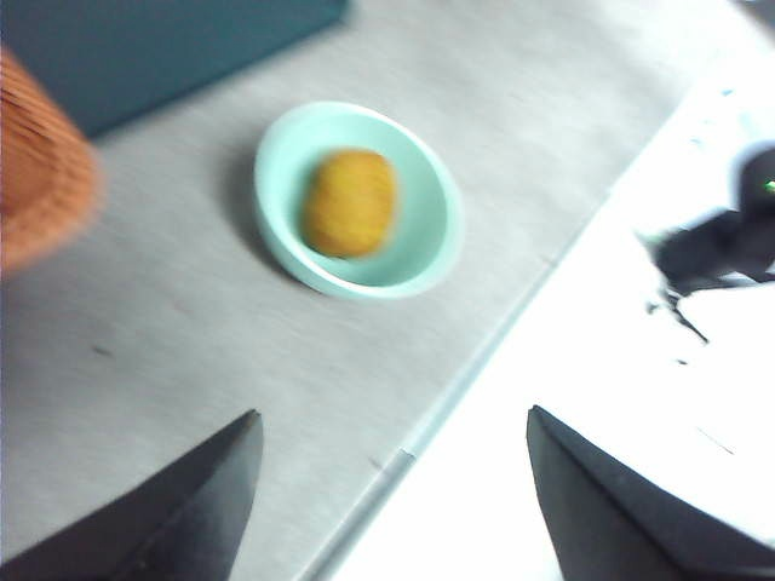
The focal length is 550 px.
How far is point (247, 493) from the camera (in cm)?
11.1
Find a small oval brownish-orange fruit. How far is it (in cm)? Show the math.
Location: (351, 202)
Edges: (344, 257), (356, 150)
Apparent span = √((356 - 344)² + (257 - 150)²) = 108 px
Physical span ≈ 6.4 cm
Distance = focal length × physical span / apparent span = 550 × 6.4 / 108 = 32.6 cm
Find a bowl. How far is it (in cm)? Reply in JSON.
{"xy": [420, 248], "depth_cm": 33.9}
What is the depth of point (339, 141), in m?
0.349
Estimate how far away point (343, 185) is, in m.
0.316
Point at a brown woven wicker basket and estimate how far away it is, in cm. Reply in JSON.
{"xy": [50, 172], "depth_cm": 23.5}
